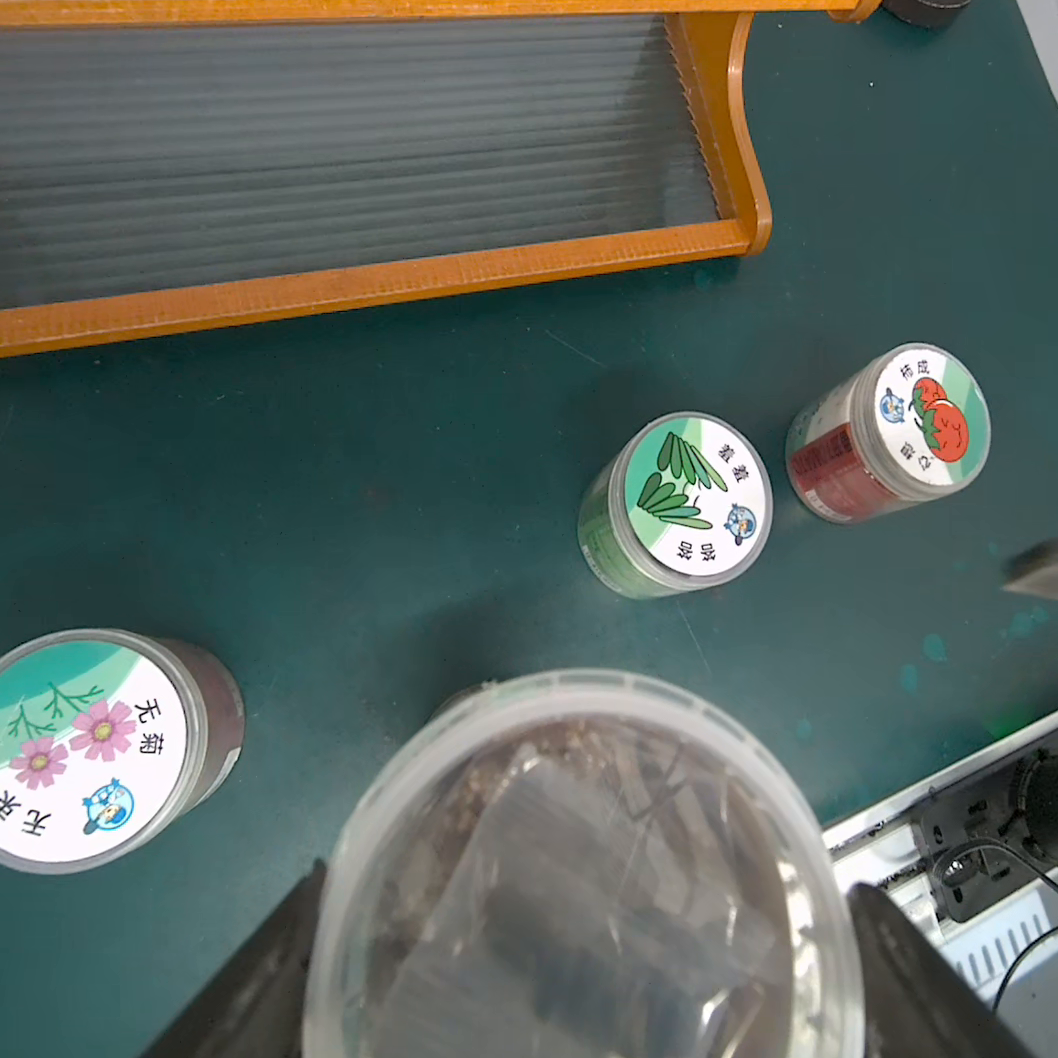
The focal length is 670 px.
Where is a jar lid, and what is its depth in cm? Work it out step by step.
Location: (76, 729)
Edges: (36, 640), (109, 859)
Apparent size = √((109 − 36)² + (859 − 640)²) = 231 px
Actual size ≈ 8.1 cm
Distance = focal length × actual size ÷ apparent size = 670 × 8.1 ÷ 231 = 23.5 cm
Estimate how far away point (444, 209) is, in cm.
41.0
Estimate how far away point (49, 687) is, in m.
0.25
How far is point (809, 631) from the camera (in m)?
0.43
